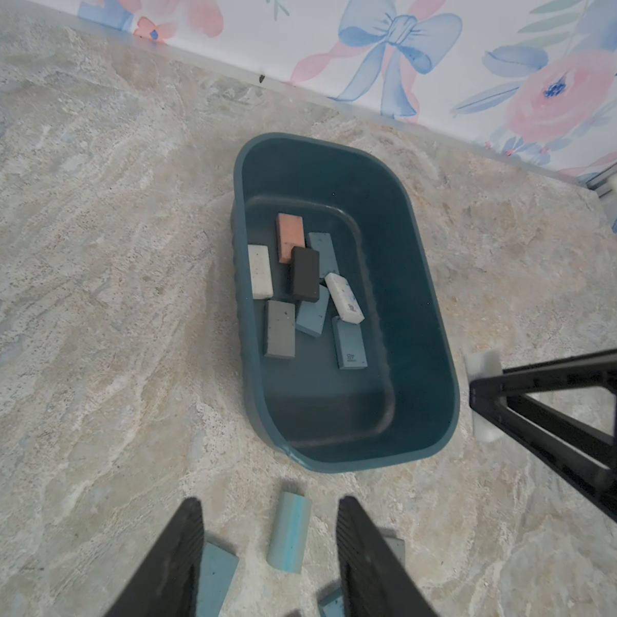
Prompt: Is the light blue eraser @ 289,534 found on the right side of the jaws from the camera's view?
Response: yes

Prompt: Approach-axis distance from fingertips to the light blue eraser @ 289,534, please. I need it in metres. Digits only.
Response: 0.085

